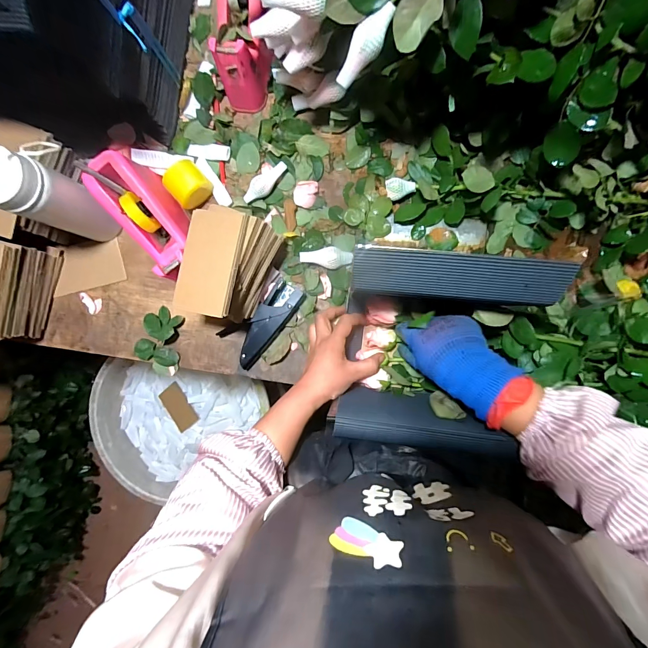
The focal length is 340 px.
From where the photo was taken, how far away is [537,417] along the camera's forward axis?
33.2cm

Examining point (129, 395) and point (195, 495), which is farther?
point (129, 395)

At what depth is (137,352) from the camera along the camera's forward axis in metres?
0.566

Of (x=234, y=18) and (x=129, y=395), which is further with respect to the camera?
(x=129, y=395)

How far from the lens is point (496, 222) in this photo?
528 millimetres

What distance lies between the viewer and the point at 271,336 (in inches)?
21.41

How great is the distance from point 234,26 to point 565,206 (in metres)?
0.528

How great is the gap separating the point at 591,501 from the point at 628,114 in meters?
0.461

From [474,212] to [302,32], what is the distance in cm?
32.5

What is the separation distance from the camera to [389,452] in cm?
41.3

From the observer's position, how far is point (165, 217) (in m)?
0.497

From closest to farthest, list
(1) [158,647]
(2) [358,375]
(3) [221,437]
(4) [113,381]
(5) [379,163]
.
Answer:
(1) [158,647]
(3) [221,437]
(2) [358,375]
(5) [379,163]
(4) [113,381]

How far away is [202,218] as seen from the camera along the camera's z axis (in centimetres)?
46.5

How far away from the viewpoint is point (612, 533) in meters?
0.291

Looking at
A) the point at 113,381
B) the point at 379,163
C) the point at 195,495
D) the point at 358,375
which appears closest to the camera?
the point at 195,495

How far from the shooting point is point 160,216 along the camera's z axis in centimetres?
49.4

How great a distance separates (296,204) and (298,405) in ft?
1.038

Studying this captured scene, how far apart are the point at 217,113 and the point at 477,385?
1.848ft

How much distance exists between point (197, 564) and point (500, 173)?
1.949ft

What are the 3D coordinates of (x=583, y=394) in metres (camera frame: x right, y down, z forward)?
(0.248, 0.067, 0.326)

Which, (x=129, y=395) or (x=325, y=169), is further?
(x=129, y=395)

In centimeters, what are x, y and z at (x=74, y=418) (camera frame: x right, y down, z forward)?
(-91.8, 34.8, 125.5)

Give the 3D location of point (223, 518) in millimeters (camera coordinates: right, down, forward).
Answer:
(-99, 191, 335)
